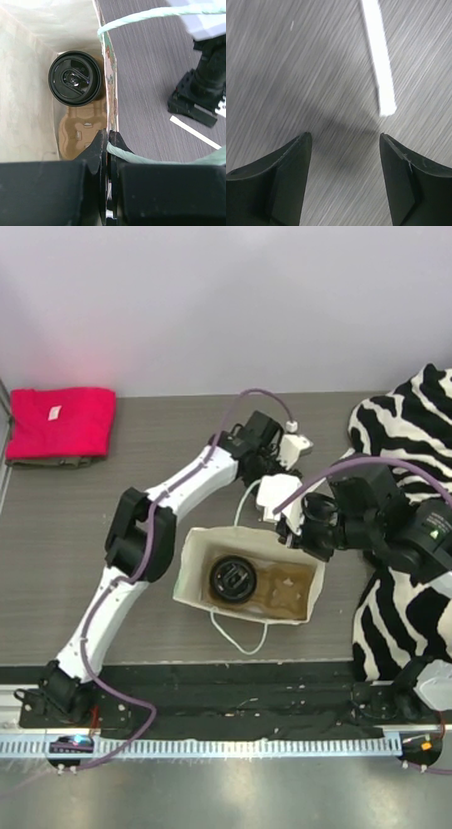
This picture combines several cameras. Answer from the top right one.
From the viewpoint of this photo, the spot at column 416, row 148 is 6 inches away.
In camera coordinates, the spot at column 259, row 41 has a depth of 5 inches.
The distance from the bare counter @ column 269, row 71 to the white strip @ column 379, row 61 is 3 inches.
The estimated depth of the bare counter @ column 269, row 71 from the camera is 5 inches.
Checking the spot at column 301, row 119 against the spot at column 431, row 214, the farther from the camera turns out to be the spot at column 301, row 119.
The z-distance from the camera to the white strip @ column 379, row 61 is 6 inches.
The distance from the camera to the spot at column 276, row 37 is 5 inches.
